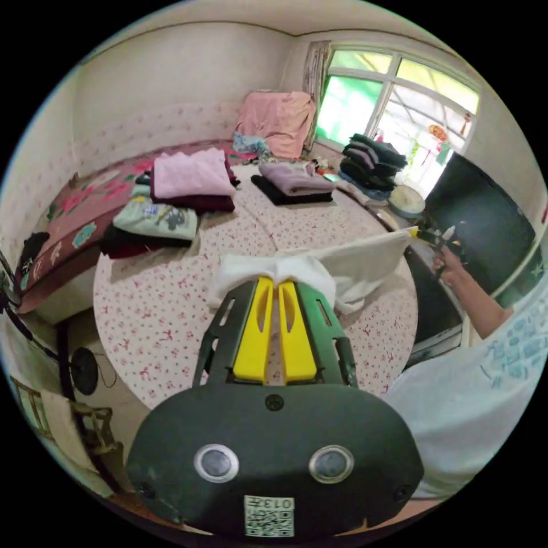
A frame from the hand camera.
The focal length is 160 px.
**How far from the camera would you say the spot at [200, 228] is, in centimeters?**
~47.3 centimeters

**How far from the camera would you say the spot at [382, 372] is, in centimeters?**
~30.8 centimeters

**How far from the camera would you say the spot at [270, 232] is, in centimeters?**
~51.9 centimeters

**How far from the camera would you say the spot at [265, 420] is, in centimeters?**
~4.0 centimeters

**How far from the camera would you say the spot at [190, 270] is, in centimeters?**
~38.0 centimeters

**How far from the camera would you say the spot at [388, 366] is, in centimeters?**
~31.9 centimeters

